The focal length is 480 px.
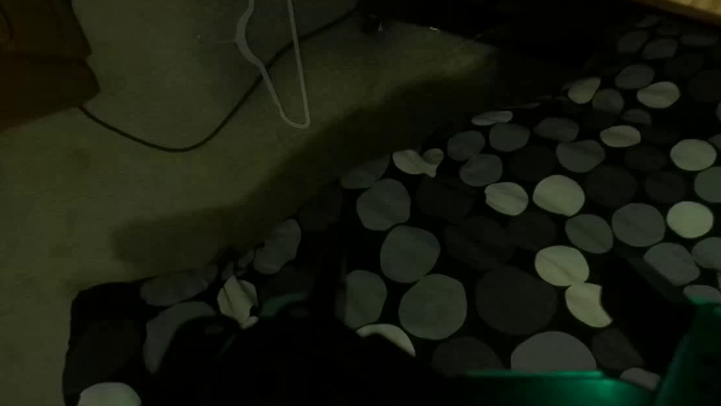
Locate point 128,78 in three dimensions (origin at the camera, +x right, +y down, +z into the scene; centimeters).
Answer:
(-53.4, -28.6, 113.6)

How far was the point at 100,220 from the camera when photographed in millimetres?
1230

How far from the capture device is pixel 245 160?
46.36 inches

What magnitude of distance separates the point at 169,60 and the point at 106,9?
166 millimetres

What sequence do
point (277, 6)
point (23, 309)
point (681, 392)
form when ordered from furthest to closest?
point (23, 309) > point (277, 6) > point (681, 392)

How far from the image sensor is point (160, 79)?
1.134 meters

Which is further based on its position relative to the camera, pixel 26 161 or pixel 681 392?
pixel 26 161

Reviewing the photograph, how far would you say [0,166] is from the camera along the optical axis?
1206 millimetres

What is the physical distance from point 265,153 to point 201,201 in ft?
0.672

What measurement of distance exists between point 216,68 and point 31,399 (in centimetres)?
106.2

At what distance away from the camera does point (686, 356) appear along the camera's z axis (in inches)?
3.52

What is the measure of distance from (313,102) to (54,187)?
2.214ft

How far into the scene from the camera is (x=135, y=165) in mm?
1191

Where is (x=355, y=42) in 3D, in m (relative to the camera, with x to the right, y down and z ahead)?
(-0.011, -0.367, 1.103)

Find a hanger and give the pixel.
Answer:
(301,74)

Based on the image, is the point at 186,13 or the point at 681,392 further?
the point at 186,13

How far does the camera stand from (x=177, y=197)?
1.206 meters

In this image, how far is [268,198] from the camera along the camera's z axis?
1200 mm
